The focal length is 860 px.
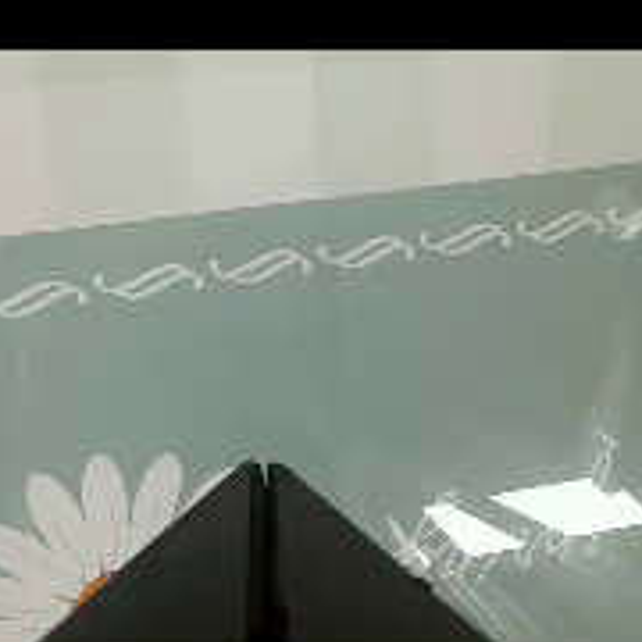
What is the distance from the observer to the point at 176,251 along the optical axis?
0.833 feet

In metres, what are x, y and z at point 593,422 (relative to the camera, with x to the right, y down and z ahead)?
(0.100, 0.038, 0.319)

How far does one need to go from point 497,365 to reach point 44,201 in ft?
0.52

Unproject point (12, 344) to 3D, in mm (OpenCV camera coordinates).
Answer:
(-90, 7, 245)

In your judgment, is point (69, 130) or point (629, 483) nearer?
point (69, 130)

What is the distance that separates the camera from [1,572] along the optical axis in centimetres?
26.1

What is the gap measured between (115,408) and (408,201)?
11.2 cm

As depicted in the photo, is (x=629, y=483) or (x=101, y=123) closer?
(x=101, y=123)

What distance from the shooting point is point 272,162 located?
256 mm

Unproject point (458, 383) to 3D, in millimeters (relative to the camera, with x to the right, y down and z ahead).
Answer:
(47, 22, 296)

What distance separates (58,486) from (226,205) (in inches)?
3.98

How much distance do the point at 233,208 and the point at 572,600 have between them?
0.21 meters

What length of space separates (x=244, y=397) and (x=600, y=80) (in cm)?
15.3

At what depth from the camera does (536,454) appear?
315 millimetres

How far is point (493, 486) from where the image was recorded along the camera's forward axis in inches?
12.29

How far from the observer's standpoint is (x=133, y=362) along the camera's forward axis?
0.26 m

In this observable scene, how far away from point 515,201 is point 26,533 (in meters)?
0.19

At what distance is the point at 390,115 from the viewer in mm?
264

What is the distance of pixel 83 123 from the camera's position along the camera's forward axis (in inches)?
9.27

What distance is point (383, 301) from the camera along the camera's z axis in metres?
0.28
